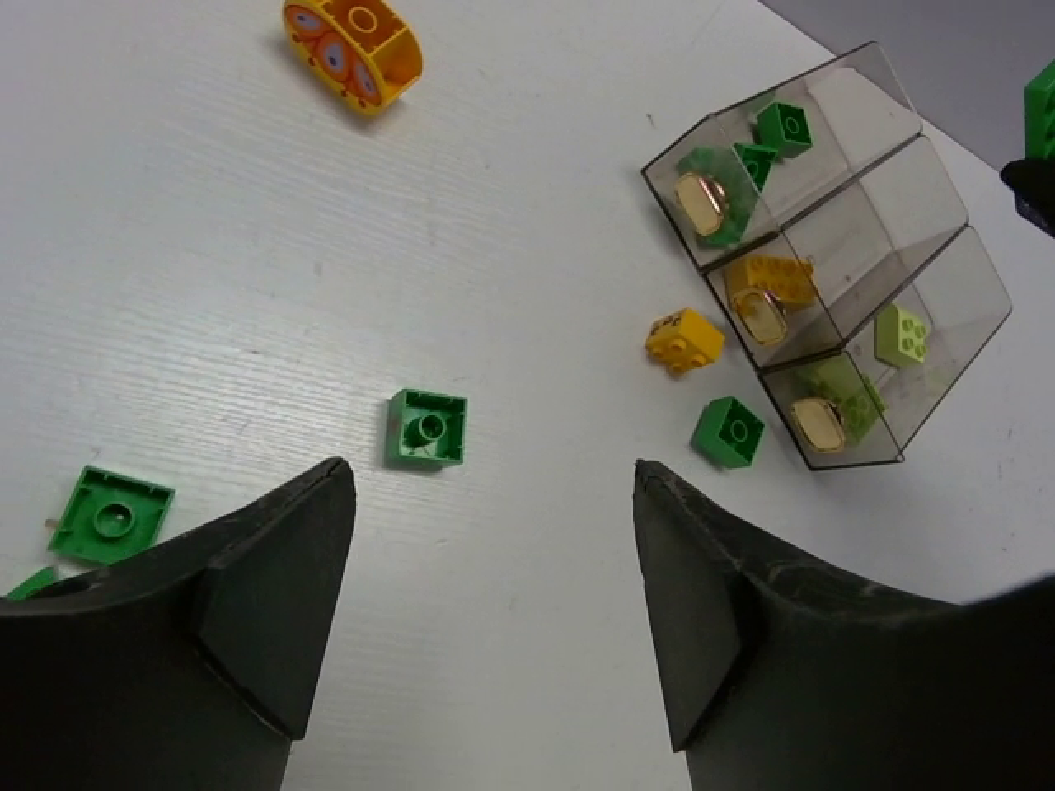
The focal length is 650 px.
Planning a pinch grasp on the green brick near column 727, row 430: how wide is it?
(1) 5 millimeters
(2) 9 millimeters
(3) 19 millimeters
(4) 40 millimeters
4
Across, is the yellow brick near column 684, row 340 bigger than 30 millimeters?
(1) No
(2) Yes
2
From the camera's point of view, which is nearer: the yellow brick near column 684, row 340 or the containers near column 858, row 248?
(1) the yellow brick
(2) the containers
1
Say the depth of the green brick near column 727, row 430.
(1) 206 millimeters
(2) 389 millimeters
2
